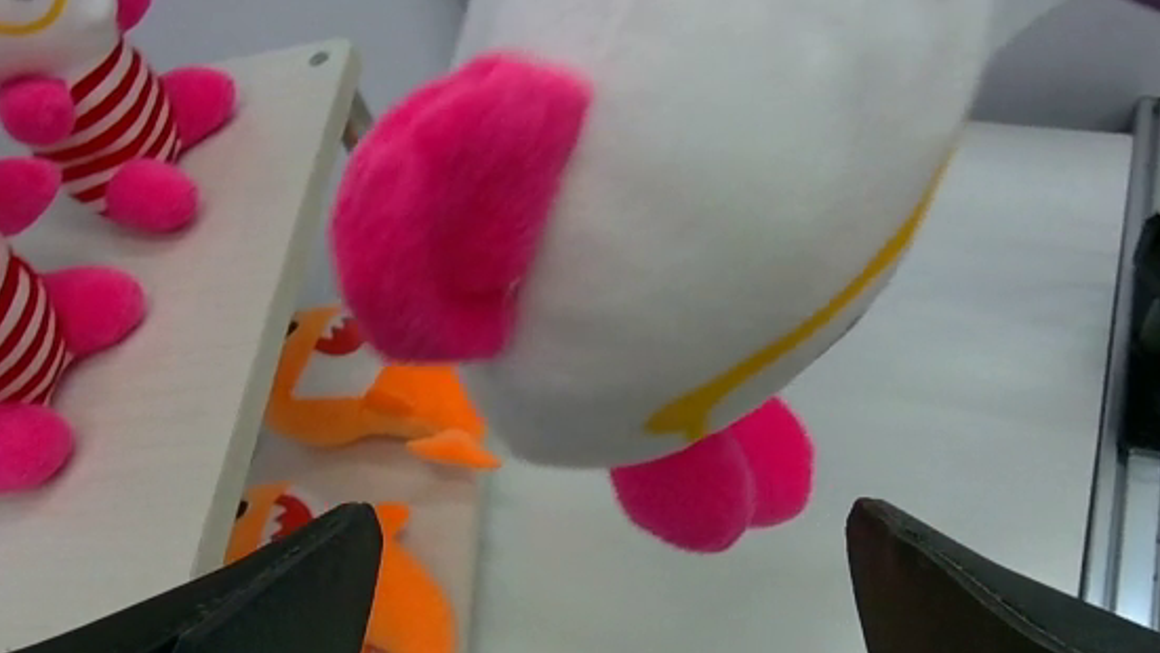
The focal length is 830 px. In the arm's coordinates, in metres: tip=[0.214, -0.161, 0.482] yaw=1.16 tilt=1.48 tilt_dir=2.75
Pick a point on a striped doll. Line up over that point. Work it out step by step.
Striped doll: pixel (26, 7)
Where the gripper would land: (609, 524)
Gap right in the image ≈ -0.250 m
Gap up in the image ≈ 0.266 m
Image right, in the arm's axes = (cos(yaw), sin(yaw)) = (cos(1.16), sin(1.16)) = (0.399, 0.917)
Image up, in the arm's axes = (-sin(yaw), cos(yaw)) = (-0.917, 0.399)
Move = gap right × image right + gap up × image up = -0.250 × (0.399, 0.917) + 0.266 × (-0.917, 0.399) = (-0.344, -0.123) m
New position = tip + move = (0.214, -0.161) + (-0.344, -0.123) = (-0.130, -0.284) m
Length of the move = √((-0.344)² + (-0.123)²) = 0.365 m
Already lined up (within 0.02 m)? 0.365 ≥ 0.02, so no
